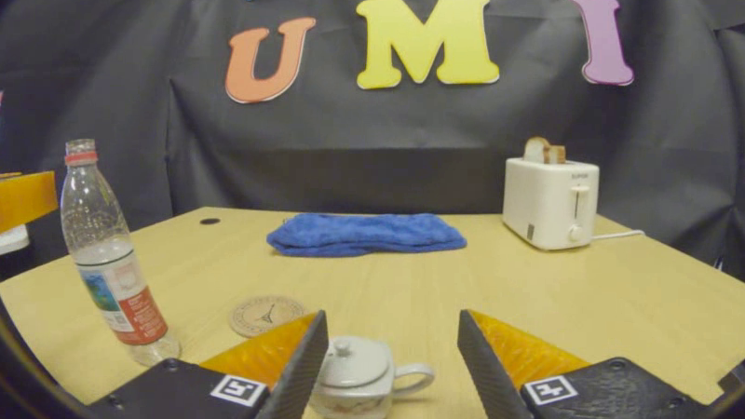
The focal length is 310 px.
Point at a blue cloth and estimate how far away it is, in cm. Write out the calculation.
Position in the image: (316, 235)
Edges: (268, 235), (460, 235)
Span in pixels = 460 - 268 = 192 px
Physical span ≈ 36.9 cm
Depth = focal length × physical span / span in pixels = 310 × 36.9 / 192 = 59.6 cm
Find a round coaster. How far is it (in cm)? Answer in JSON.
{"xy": [266, 312], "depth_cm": 31.3}
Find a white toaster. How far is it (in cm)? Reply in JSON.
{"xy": [552, 186], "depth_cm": 47.0}
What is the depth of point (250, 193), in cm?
88.5
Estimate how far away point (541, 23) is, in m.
0.581
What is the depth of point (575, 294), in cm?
33.5
